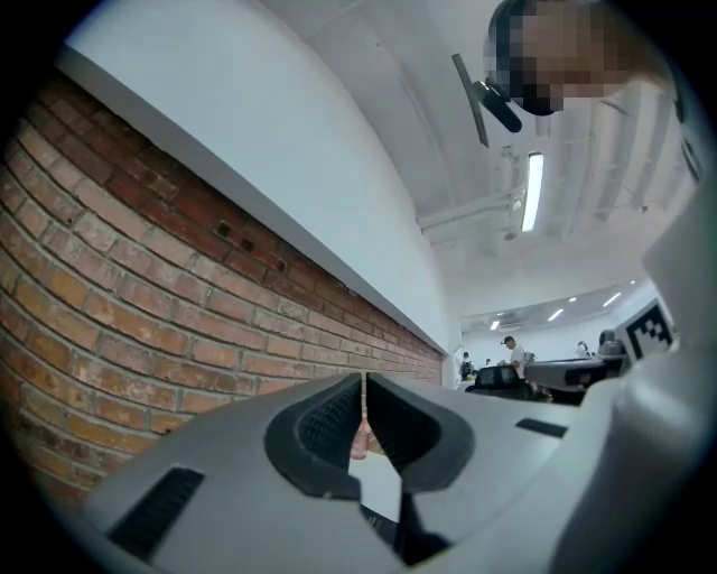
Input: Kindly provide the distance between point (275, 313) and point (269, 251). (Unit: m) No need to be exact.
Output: approximately 0.2 metres
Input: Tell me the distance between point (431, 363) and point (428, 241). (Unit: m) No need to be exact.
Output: approximately 1.8 metres
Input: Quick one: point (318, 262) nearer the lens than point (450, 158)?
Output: yes
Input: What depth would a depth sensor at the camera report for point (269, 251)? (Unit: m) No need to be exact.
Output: approximately 0.5 metres
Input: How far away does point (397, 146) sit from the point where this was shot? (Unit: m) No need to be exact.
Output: approximately 1.4 metres
